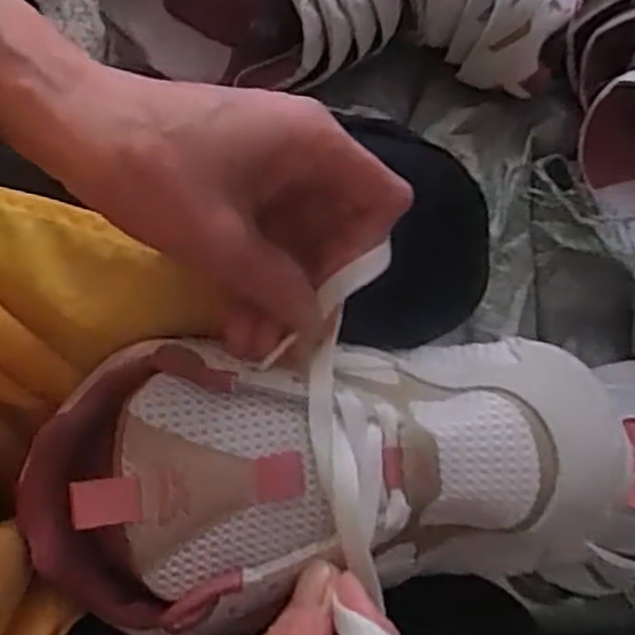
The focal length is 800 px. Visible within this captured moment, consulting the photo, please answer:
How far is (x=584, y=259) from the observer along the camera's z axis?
70.4 centimetres

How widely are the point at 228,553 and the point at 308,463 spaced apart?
42mm

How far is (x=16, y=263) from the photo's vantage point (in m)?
0.307

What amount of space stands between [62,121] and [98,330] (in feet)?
0.342

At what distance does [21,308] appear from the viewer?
1.010ft

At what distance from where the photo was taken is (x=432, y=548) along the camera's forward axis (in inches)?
12.85

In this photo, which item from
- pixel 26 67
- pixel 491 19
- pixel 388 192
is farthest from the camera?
pixel 491 19

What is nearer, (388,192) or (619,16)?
(388,192)

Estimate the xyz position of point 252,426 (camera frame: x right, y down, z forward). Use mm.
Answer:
(-24, 38, 287)

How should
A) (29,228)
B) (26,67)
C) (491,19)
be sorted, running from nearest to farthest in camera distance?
(26,67) → (29,228) → (491,19)

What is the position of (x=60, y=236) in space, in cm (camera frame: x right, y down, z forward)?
(-10.3, -3.2, 31.1)

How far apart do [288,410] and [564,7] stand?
510 millimetres

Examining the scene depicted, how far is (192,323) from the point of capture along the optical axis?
0.313 metres

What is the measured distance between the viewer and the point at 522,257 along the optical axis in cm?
71.3

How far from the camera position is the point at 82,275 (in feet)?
1.018

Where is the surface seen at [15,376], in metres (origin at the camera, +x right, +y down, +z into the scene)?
(-0.124, 0.024, 0.320)

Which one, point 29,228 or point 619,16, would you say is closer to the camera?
point 29,228

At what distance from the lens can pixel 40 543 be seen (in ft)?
0.984

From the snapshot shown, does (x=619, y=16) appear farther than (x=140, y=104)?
Yes

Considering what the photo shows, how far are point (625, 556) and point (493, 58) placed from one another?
39.8 centimetres

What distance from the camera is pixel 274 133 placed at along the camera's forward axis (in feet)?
0.810

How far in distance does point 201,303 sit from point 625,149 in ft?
1.750
